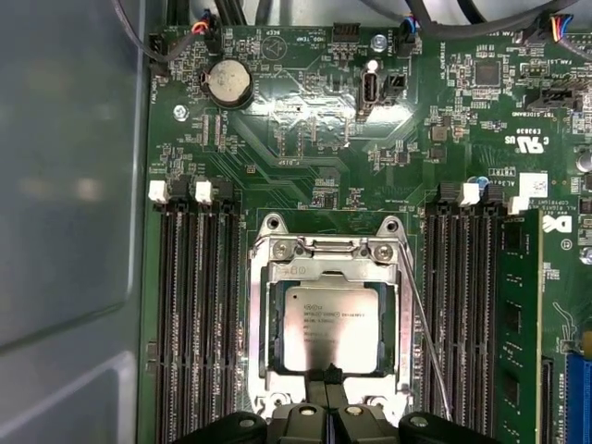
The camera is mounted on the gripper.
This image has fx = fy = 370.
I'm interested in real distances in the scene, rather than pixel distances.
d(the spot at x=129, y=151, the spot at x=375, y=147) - 11cm
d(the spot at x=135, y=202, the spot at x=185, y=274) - 4cm
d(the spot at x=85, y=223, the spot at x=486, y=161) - 17cm
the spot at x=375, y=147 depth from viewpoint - 17cm
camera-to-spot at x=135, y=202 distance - 17cm
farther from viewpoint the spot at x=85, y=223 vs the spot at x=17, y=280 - the spot at x=85, y=223
